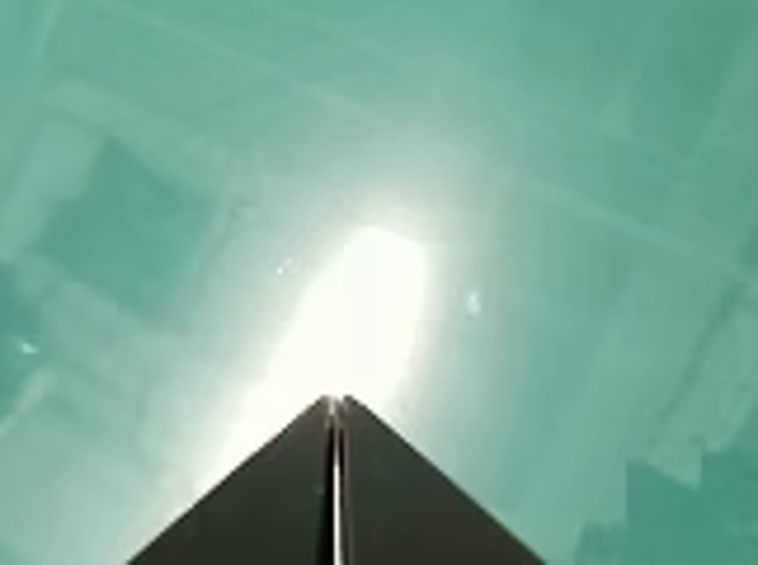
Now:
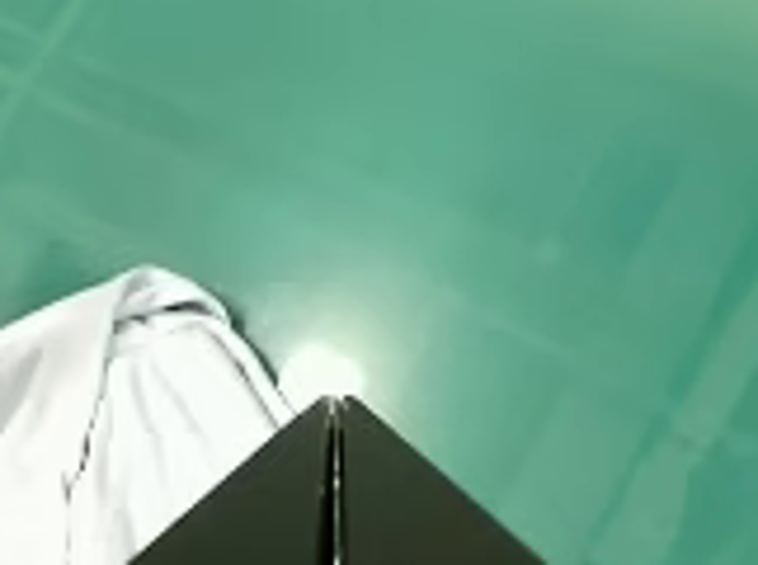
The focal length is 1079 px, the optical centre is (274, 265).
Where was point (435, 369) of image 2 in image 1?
[497, 178]
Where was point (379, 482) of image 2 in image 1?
on the gripper
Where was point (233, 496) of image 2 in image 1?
on the gripper
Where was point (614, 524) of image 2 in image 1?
[709, 332]
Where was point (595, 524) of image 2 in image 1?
[687, 334]
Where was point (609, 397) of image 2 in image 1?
[698, 192]
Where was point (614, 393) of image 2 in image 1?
[704, 186]
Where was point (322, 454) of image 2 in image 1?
on the gripper
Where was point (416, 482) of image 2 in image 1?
on the gripper
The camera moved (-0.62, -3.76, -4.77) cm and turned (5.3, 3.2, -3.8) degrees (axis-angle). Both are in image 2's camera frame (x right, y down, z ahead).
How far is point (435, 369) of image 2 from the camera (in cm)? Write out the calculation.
Match in image 1: (497, 178)
Lens distortion: small
With the camera's turn undone = (497, 178) rotated by (-5.3, -3.2, 3.8) degrees = (436, 291)
Parallax in y = 291 - 369 = -78 px
Pixels from centre = 291 - 265 = 26 px
Depth = (focal length * move down - pixels from centre * move ahead) / parallax = (1079 * (-3.76) - 26 * (-4.77)) / (-78) = (-4057.04 - (-124.02)) / (-78) = -3933.02 / (-78) = 50.4 cm
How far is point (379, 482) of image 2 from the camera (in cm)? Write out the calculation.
Match in image 1: it moves with the camera, so can't triangulate
Depth ~ 13.4 cm
